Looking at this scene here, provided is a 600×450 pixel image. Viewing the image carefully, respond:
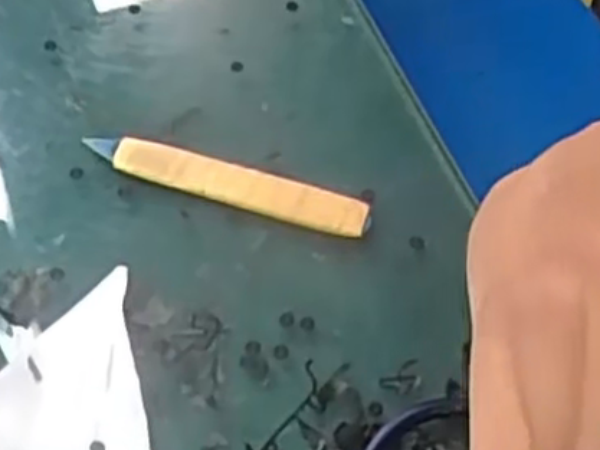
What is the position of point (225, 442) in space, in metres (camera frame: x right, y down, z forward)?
(-0.024, 0.070, 0.320)

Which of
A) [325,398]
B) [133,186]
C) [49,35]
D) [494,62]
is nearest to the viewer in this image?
[325,398]

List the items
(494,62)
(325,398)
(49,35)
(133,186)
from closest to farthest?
(325,398)
(133,186)
(49,35)
(494,62)

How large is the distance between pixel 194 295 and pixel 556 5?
1283 mm

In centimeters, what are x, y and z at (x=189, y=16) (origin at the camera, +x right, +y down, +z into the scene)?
(-4.7, -8.8, 41.6)

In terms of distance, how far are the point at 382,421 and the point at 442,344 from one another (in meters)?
0.036

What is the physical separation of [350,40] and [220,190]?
0.097 m

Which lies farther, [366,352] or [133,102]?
[133,102]

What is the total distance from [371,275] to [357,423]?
0.057 meters

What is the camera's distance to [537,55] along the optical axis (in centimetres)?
152.3

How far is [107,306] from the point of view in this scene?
1.129 ft

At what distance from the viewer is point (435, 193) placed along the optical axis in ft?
1.221

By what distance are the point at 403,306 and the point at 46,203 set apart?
0.138 meters

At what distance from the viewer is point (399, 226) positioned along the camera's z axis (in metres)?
0.363

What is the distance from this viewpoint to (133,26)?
42.1cm

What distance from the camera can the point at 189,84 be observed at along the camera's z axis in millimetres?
401

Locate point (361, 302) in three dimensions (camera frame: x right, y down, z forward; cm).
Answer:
(2.2, 2.7, 34.6)

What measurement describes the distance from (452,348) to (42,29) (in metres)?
0.219

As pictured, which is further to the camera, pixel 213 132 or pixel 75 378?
pixel 213 132

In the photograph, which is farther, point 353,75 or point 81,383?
point 353,75

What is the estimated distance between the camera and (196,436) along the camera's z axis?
321 millimetres

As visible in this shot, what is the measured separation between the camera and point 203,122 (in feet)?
1.281

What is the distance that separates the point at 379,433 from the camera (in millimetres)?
312
